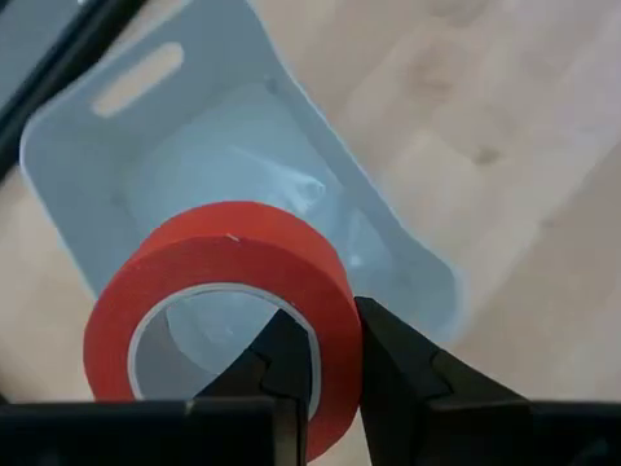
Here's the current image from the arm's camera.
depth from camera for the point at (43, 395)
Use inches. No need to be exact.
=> Around 10 in.
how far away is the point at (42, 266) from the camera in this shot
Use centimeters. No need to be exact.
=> Its depth is about 27 cm.
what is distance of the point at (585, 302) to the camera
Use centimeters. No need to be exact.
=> 24 cm, roughly.
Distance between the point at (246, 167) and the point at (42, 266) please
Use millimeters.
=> My estimate is 156 mm.
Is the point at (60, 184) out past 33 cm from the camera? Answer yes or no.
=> No.
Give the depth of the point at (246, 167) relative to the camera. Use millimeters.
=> It's about 268 mm away.
